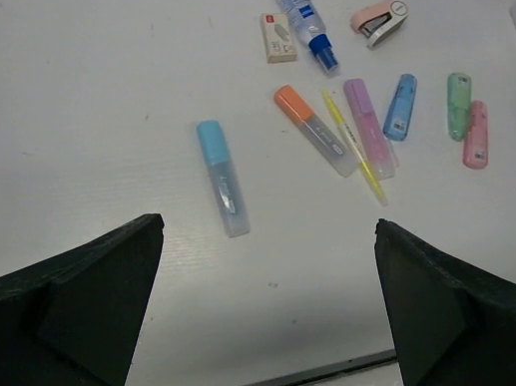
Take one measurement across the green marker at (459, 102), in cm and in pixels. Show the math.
Real span ≈ 8.4 cm
Opposite edges: (459, 73), (459, 141)
Span in pixels = 141 − 73 = 68 px
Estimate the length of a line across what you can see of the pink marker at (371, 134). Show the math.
Real span ≈ 11.5 cm
Opposite edges: (351, 80), (387, 177)
Span in pixels = √((387 − 351)² + (177 − 80)²) = 103 px
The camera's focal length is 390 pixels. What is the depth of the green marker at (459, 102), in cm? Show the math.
Distance = focal length × real span / span in pixels = 390 × 8.4 / 68 = 48.2 cm
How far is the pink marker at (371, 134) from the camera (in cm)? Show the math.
Distance = focal length × real span / span in pixels = 390 × 11.5 / 103 = 43.5 cm
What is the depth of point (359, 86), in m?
0.436
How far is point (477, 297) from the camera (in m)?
0.073
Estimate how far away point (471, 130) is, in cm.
45.4
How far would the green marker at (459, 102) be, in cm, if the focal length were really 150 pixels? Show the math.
Distance = focal length × real span / span in pixels = 150 × 8.4 / 68 = 18.5 cm
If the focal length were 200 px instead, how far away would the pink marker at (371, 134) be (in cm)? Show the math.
Distance = focal length × real span / span in pixels = 200 × 11.5 / 103 = 22.3 cm
